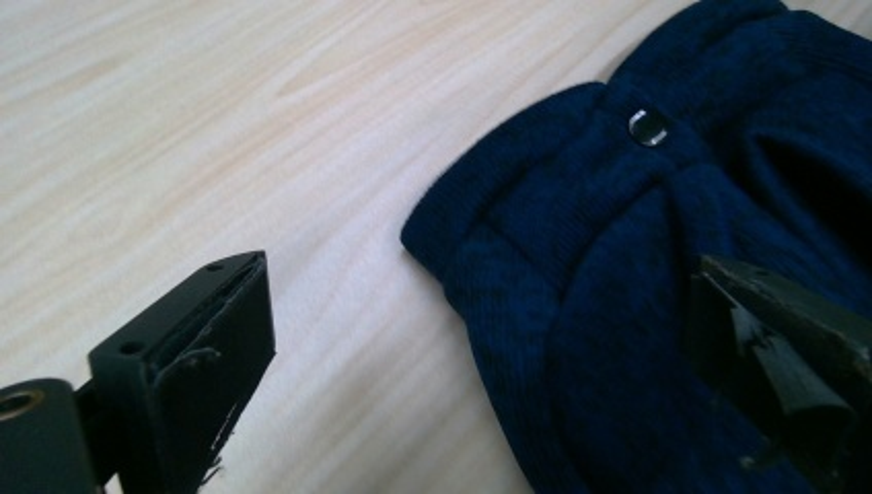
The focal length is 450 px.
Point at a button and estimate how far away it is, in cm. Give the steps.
Pixel: (648, 126)
Edges: (634, 113), (662, 141)
Size in the image = √((662 − 634)² + (141 − 113)²) = 40 px
Actual size ≈ 1.2 cm
Distance from the camera = focal length × actual size / size in the image = 450 × 1.2 / 40 = 13.5 cm
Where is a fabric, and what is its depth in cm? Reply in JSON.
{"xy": [618, 309], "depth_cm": 10.2}
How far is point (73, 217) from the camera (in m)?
0.148
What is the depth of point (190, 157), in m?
0.158
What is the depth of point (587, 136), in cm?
13.4
